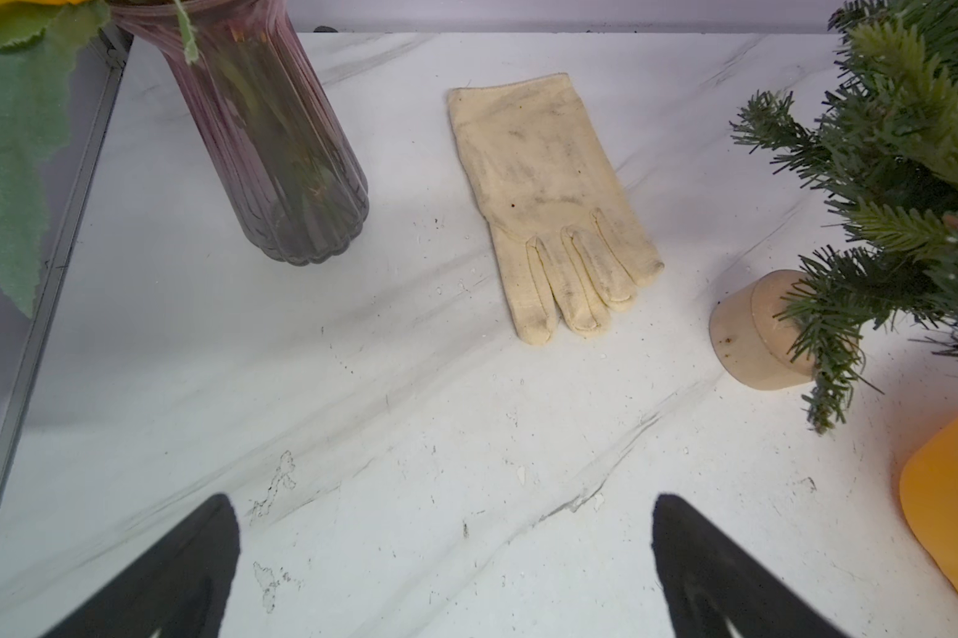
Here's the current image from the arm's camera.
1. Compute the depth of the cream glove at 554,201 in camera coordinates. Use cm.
The cream glove at 554,201 sits about 37.1 centimetres away.
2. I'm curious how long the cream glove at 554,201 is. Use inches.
Looks like 9.7 inches.
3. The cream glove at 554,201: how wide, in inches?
Around 5.1 inches, I'd say.
